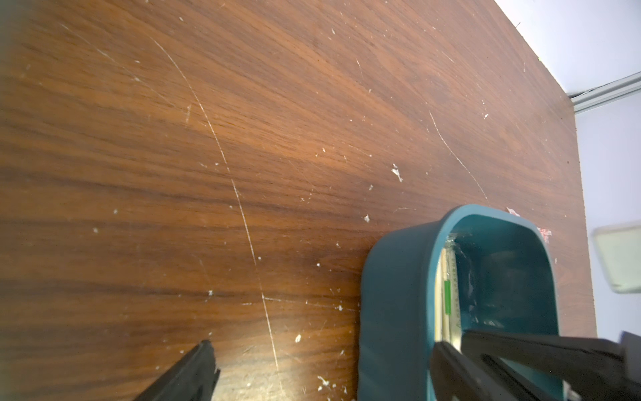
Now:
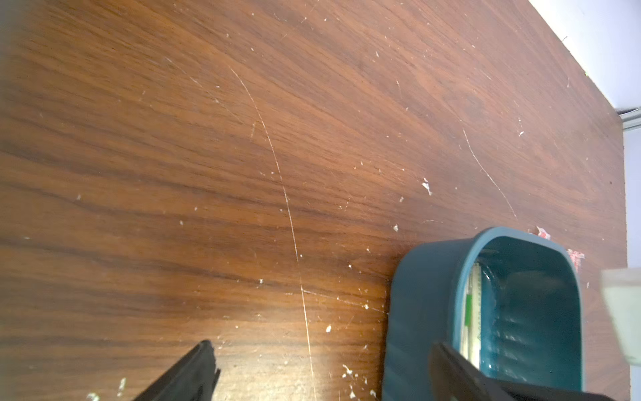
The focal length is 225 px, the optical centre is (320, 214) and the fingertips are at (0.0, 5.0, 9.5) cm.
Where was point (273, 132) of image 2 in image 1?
[215, 117]
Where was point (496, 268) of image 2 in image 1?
[470, 251]
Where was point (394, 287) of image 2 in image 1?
[363, 282]
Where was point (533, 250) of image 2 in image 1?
[505, 228]
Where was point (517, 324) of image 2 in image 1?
[494, 308]
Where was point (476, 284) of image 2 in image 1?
[451, 269]
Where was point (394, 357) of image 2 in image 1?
[366, 360]
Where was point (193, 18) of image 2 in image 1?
out of view
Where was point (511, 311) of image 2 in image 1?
[488, 296]
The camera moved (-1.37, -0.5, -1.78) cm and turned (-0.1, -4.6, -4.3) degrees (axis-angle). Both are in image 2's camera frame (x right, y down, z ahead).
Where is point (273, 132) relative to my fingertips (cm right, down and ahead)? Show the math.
Match in image 1: (215, 117)
Lens distortion: small
Corrected for the turn = (215, 117) rotated by (0.1, 4.6, 4.3) degrees = (243, 113)
Shift in x = 243 - 273 = -30 px
Pixels from centre = 243 - 320 = -77 px
Depth = (focal length * move right - pixels from centre * move ahead) / shift = (225 * (-1.37) - (-77) * (-1.78)) / (-30) = (-308.25 - 137.06) / (-30) = -445.31 / (-30) = 14.8 cm
Right of the camera ~ -3.1 cm
Down from the camera ~ -5.1 cm
Offset = (right, down, depth) - fingertips = (-3.1, -5.1, 14.8) - (0.0, 5.0, 9.5) = (-3.1, -10.1, 5.3) cm
Between the fingers? no
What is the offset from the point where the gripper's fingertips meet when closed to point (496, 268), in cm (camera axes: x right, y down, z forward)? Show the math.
Match in image 1: (470, 251)
Lens distortion: small
Corrected for the turn = (470, 251) rotated by (0.1, 4.6, 4.3) degrees = (494, 265)
Shift in y = 265 - 268 = -3 px, too small to triangulate
Depth ~ 22.0 cm
Right of the camera ~ 17.2 cm
Down from the camera ~ 4.8 cm
Offset = (right, down, depth) - fingertips = (17.2, 4.8, 22.0) - (0.0, 5.0, 9.5) = (17.2, -0.2, 12.5) cm
Between the fingers? no
